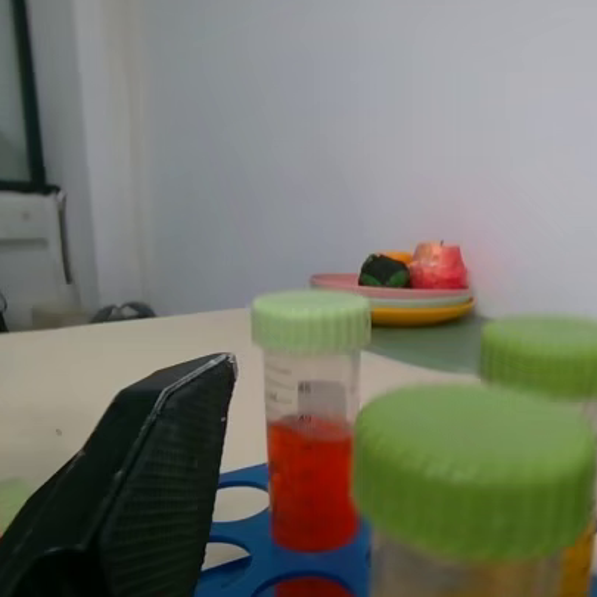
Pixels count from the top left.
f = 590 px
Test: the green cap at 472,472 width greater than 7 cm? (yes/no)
no
